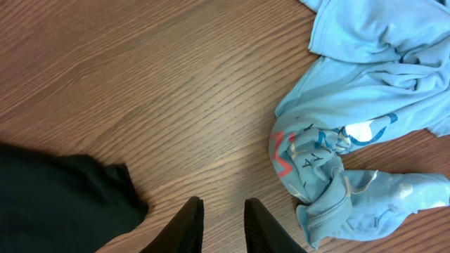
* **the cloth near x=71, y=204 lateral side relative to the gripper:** left
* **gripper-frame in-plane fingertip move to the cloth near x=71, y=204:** left: 234 mm, down: 183 mm
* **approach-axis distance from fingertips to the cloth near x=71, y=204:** 192 mm
